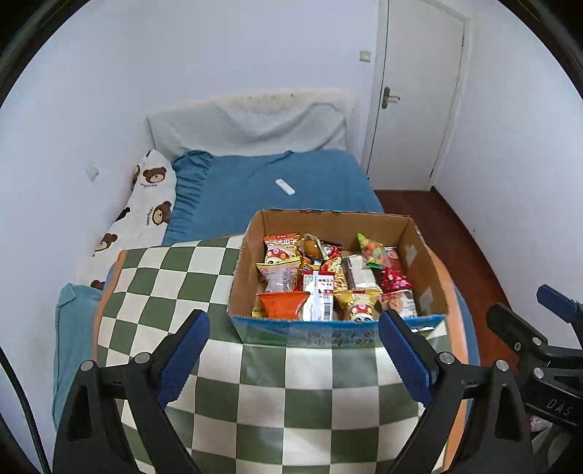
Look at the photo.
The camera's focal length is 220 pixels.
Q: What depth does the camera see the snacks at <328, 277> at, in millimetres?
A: 399
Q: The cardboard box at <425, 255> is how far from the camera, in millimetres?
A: 369
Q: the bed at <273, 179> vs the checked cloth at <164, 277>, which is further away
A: bed
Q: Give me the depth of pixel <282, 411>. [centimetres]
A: 29.0
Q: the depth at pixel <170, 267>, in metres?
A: 0.465
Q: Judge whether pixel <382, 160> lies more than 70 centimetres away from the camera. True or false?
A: True
